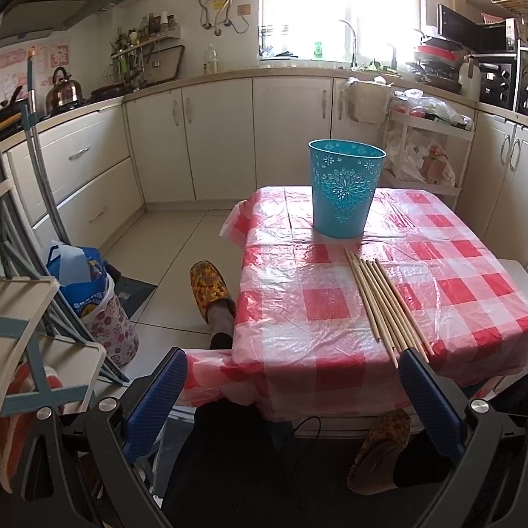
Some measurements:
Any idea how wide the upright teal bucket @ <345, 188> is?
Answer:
11 cm
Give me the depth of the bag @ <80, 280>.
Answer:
54 cm
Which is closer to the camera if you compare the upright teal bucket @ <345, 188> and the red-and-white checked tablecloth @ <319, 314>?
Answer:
The red-and-white checked tablecloth
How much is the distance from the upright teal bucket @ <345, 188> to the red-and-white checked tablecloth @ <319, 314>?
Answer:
21 cm
